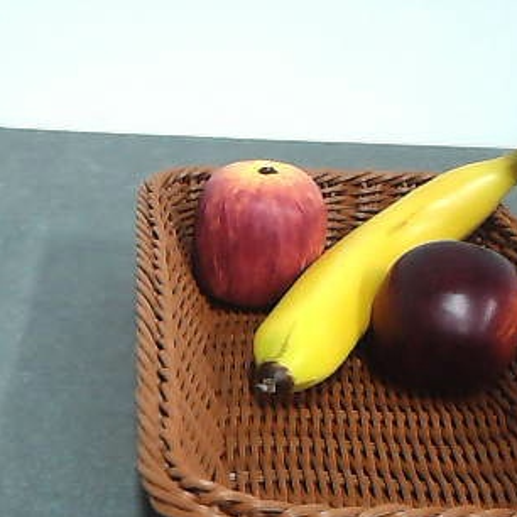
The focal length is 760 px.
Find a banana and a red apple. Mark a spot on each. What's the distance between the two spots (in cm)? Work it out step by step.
Banana: at (311, 331), depth: about 32.6 cm
Red apple: at (262, 218), depth: about 36.9 cm
Gap across the image: about 5.9 cm
Depth gap = 36.9 - 32.6 = 4.3 cm
Straight-line distance = sqrt(gap across the image^2 + depth gap^2) = sqrt(5.9^2 + 4.3^2) = 7.3 cm
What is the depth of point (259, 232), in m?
0.371
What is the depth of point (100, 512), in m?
0.289
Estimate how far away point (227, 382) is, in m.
0.348
